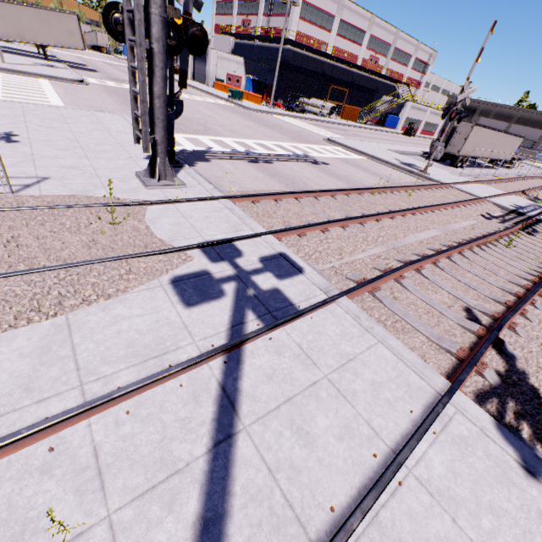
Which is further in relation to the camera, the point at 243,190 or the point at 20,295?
the point at 243,190

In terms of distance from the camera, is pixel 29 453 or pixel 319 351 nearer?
pixel 29 453

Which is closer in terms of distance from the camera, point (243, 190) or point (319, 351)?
point (319, 351)

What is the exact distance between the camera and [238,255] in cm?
545

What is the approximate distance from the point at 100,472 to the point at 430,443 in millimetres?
3382

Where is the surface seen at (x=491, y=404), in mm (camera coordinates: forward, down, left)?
(3908, 1924, -3182)

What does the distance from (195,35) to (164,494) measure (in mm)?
9759

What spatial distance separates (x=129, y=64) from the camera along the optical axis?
6.20m

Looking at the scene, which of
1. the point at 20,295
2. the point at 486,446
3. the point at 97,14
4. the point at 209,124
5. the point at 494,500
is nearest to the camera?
the point at 494,500

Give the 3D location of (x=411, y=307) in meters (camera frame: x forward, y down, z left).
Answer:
(5.48, 0.74, -2.83)

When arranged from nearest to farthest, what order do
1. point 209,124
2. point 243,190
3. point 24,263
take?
1. point 24,263
2. point 243,190
3. point 209,124

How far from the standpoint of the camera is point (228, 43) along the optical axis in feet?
166

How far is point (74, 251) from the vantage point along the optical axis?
4414 millimetres

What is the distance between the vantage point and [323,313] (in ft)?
14.9

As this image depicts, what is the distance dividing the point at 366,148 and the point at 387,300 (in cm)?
2061

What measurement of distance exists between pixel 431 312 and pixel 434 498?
140 inches

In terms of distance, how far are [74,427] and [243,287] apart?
2.79m

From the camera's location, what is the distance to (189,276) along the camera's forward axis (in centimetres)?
461

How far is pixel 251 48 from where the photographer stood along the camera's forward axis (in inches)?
1809

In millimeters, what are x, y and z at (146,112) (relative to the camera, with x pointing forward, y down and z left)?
(6270, -3674, 2870)

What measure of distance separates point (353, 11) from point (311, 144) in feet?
130

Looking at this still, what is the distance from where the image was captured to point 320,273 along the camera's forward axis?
5.88 meters

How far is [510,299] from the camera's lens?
662 centimetres
